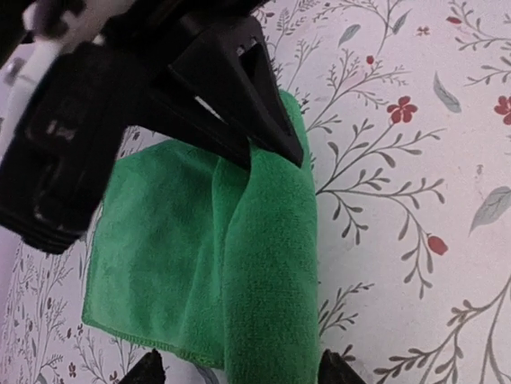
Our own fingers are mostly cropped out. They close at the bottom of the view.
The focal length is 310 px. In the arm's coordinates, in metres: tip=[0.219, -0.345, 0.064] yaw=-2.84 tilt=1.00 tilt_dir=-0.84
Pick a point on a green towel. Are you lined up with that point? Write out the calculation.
Green towel: pixel (177, 236)
Spot straight below the gripper: (255, 365)
Error right in the picture ≈ -0.080 m
Error up in the picture ≈ 0.077 m
Picture right, in the arm's axes = (cos(yaw), sin(yaw)) = (cos(-2.84), sin(-2.84)) = (-0.955, -0.297)
Picture up, in the arm's axes = (-sin(yaw), cos(yaw)) = (0.297, -0.955)
Move = error right * picture right + error up * picture up = -0.080 * (-0.955, -0.297) + 0.077 * (0.297, -0.955) = (0.099, -0.050) m
New position = tip + move = (0.219, -0.345) + (0.099, -0.050) = (0.318, -0.395) m
Length of the move = sqrt(0.099^2 + (-0.050)^2) = 0.111 m
Lined up (within 0.02 m)? 0.111 >= 0.02, so no
